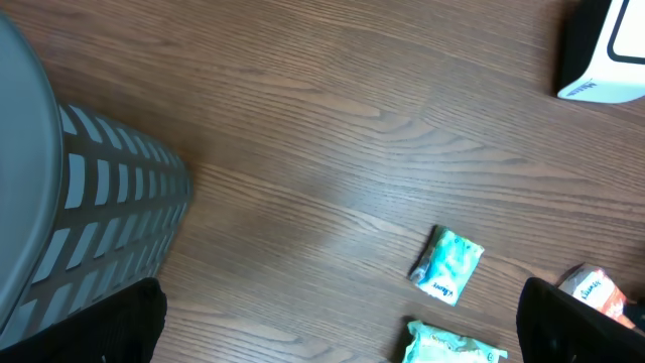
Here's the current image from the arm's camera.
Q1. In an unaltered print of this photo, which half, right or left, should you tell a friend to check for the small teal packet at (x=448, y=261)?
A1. right

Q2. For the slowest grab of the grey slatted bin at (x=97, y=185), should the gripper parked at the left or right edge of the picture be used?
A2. right

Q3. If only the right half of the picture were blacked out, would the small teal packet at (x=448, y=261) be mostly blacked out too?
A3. yes

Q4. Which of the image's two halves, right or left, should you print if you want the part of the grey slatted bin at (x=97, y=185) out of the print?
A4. right

